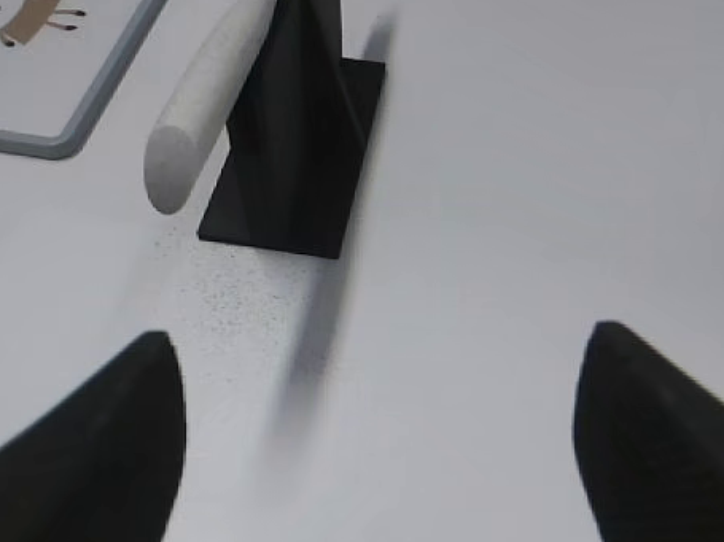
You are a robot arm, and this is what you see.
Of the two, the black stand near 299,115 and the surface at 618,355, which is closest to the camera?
The surface at 618,355
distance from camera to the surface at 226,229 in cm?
42.9 centimetres
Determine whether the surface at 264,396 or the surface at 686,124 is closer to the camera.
The surface at 264,396
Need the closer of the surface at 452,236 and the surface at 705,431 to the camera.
The surface at 705,431
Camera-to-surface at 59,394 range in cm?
37.9 centimetres
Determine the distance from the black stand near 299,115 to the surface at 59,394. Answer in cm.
18.0 centimetres
